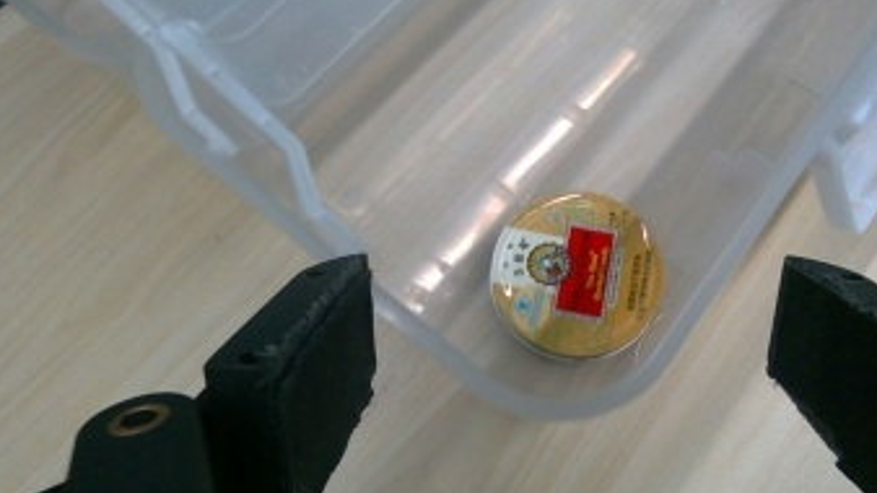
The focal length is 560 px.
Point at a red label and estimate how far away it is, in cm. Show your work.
Position in the image: (577, 276)
Opposite edges: (578, 312), (595, 228)
Apparent size = √((595 - 578)² + (312 - 228)²) = 86 px
Physical size ≈ 3.6 cm
Distance = focal length × physical size / apparent size = 560 × 3.6 / 86 = 23.4 cm
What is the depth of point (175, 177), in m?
0.273
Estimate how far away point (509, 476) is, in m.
0.225
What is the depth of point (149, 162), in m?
0.276
